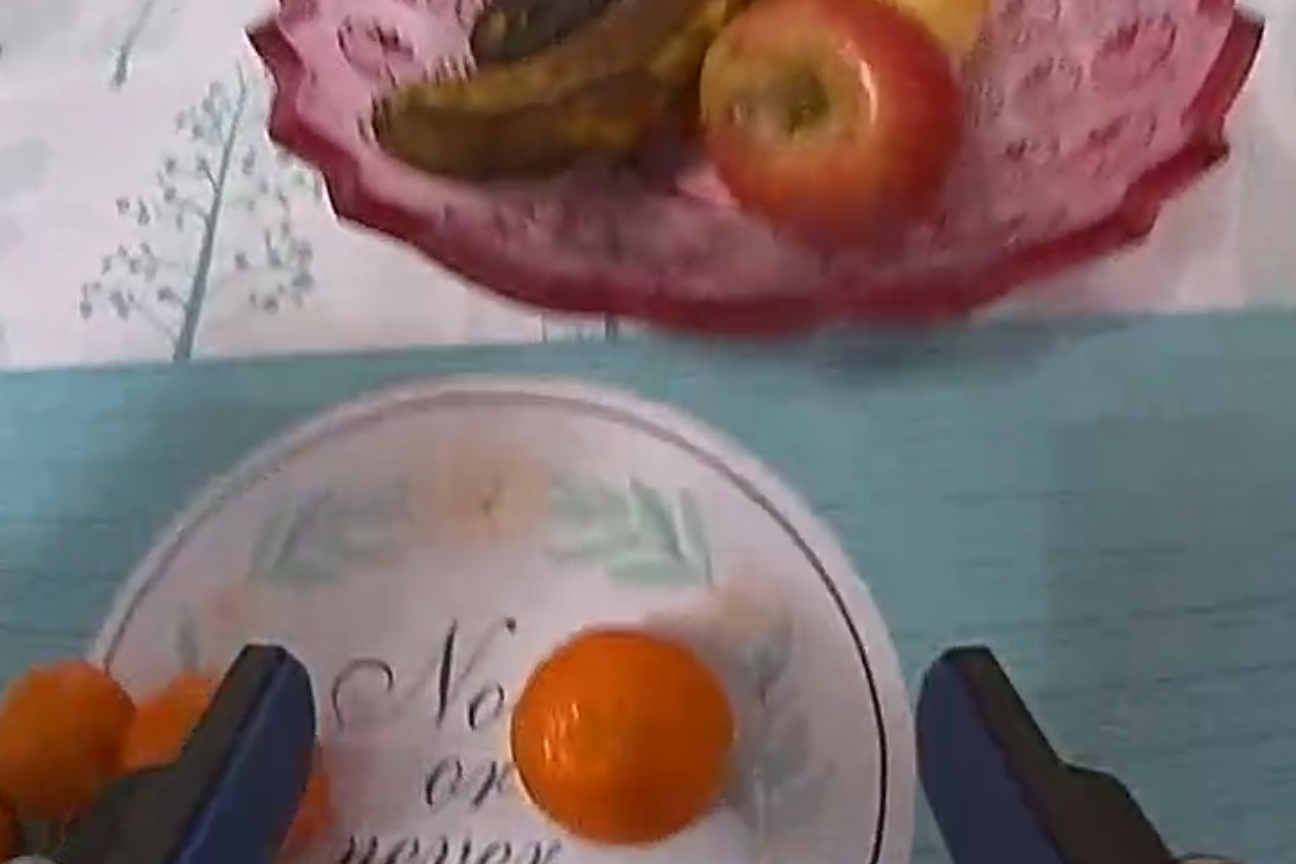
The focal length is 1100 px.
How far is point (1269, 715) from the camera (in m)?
0.217
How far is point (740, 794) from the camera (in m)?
0.227
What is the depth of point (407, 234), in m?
0.235
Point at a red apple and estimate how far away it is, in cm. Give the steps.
Location: (825, 96)
Endpoints: (706, 58), (948, 169)
Size in pixels = √((948 - 706)² + (169 - 58)²) = 266 px
True size ≈ 6.3 cm
Depth = focal length × true size / size in pixels = 1100 × 6.3 / 266 = 26.1 cm
